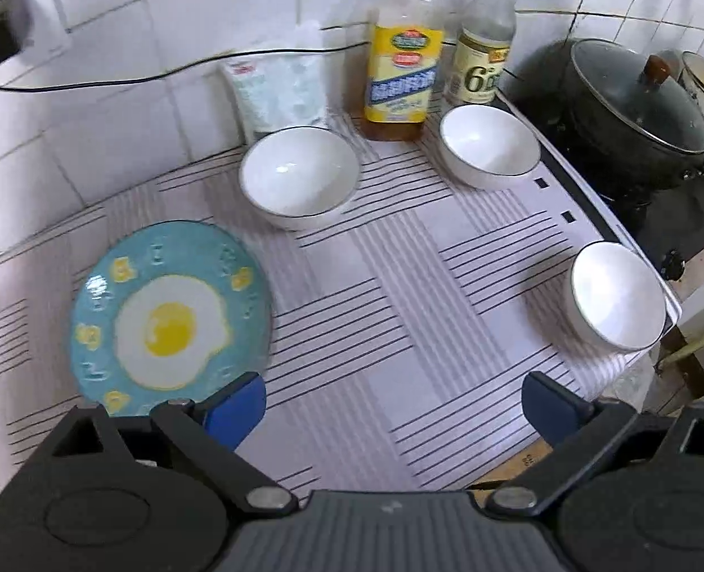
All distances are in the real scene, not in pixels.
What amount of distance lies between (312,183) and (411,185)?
0.11 meters

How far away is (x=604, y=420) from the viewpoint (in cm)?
7.5

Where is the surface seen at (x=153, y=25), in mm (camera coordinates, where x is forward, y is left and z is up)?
(302, 191, 241)

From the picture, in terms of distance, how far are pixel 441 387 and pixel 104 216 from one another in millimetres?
414

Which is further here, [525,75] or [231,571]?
[525,75]

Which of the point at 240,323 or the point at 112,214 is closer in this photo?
the point at 240,323

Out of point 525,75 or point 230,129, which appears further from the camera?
point 525,75

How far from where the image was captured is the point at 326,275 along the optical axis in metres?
0.40

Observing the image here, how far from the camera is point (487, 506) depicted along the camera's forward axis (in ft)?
0.19

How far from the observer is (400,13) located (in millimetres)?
343

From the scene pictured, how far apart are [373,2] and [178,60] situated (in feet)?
0.71

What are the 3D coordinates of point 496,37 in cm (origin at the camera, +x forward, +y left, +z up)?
(38.5, -15.6, 27.7)

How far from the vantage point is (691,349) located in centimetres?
100.1

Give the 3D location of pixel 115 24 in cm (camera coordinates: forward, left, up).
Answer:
(27.9, 22.1, 23.4)

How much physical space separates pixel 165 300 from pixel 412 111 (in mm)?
335

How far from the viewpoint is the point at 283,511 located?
0.06m

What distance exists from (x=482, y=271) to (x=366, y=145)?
0.680ft

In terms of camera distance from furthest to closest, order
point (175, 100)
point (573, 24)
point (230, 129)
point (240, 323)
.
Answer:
point (573, 24)
point (230, 129)
point (175, 100)
point (240, 323)

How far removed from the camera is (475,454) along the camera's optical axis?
331 millimetres

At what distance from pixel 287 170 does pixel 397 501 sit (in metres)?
0.40

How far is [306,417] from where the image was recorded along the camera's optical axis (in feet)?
1.12

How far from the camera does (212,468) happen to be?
0.07 m

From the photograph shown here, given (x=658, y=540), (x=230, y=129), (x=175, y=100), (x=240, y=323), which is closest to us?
(x=658, y=540)
